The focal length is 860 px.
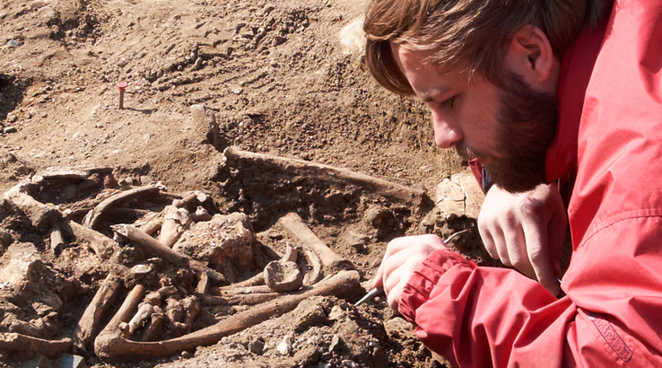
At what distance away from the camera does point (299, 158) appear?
3954 mm

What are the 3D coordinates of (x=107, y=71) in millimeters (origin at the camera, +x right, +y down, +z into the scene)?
(-1170, -591, 4556)

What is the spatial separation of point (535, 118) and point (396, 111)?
5.95 ft

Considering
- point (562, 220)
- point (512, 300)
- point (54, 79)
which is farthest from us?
point (54, 79)

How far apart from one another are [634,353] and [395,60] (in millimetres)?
1174

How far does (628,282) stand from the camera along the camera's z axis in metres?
1.97

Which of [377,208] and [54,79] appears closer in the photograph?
[377,208]

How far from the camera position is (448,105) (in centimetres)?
257

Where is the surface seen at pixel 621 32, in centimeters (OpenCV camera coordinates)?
(76, -39, 220)

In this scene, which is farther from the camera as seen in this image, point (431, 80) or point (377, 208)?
point (377, 208)

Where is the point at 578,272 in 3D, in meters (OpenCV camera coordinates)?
(0.61, 0.22, 2.10)

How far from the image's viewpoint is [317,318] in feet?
9.11

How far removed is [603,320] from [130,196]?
2.10 metres

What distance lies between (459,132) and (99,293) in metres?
1.36

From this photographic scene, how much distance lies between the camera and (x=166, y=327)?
9.53 feet

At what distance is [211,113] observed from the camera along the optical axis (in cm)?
407

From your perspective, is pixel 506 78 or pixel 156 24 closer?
pixel 506 78

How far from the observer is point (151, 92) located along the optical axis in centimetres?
434

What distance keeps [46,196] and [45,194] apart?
11 mm

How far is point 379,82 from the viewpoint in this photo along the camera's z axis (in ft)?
9.32

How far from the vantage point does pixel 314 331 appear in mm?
2721

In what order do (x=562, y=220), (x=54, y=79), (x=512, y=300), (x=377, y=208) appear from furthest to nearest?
(x=54, y=79) → (x=377, y=208) → (x=562, y=220) → (x=512, y=300)

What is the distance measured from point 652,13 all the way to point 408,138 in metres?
2.06
